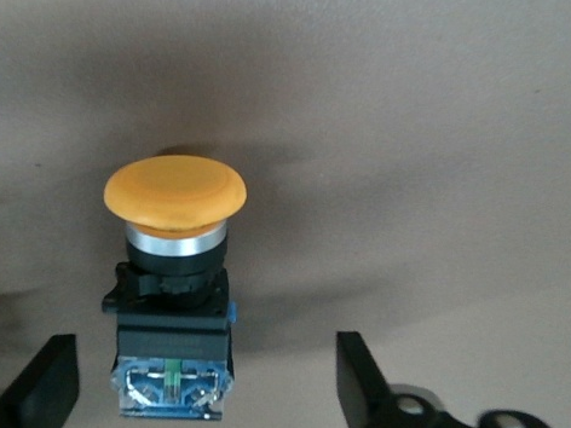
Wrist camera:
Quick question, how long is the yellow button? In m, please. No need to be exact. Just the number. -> 0.04
